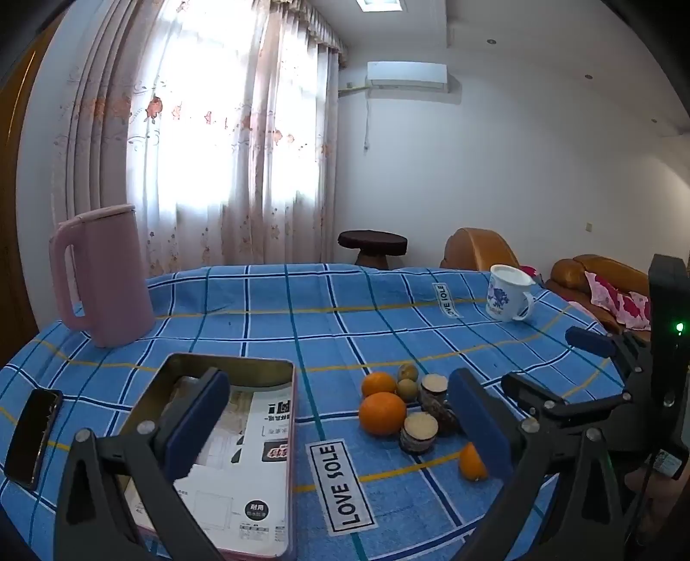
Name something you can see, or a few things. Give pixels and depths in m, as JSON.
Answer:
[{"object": "pink tin", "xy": [241, 435], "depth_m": 0.214}]

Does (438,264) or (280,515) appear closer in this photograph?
(280,515)

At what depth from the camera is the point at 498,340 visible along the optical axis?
0.395m

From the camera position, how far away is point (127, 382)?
0.784 ft

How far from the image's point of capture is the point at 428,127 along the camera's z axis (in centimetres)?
206.8

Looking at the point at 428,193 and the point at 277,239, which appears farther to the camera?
the point at 428,193

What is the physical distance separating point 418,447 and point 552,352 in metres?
0.353

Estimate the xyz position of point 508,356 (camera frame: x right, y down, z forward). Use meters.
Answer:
(0.273, 0.098, 0.348)

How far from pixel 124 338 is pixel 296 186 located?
189.4cm

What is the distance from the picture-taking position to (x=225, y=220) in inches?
52.34

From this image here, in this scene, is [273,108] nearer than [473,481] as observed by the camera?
No

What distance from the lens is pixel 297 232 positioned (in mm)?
2140

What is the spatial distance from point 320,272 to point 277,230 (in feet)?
4.547

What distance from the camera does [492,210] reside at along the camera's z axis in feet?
7.026

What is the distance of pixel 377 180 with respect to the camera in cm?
241.5

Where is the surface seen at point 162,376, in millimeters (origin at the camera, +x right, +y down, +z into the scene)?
(-185, 86, 225)

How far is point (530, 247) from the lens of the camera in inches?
82.65

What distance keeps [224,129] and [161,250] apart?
722 millimetres
